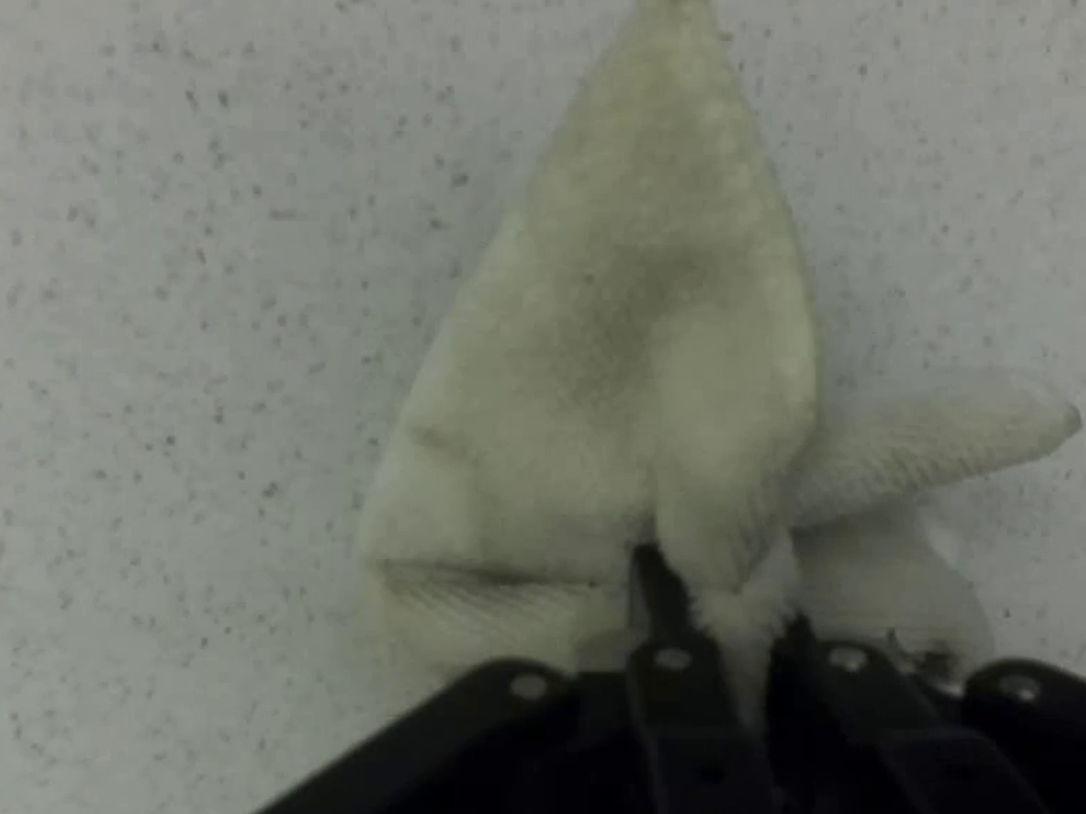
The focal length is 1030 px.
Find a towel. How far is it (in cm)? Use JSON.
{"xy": [612, 354], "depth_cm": 15.8}
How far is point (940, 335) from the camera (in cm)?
25.2
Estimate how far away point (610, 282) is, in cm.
15.6
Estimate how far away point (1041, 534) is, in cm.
27.8
